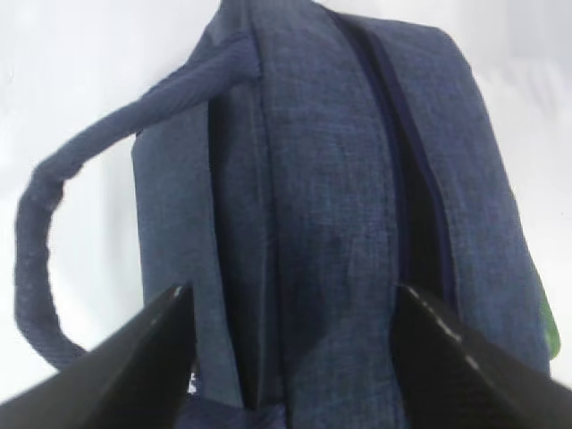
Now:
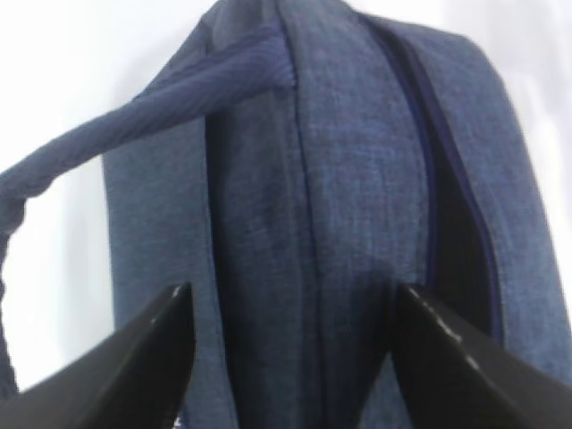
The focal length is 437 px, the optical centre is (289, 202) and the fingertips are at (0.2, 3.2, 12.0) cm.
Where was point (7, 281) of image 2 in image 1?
[52, 249]
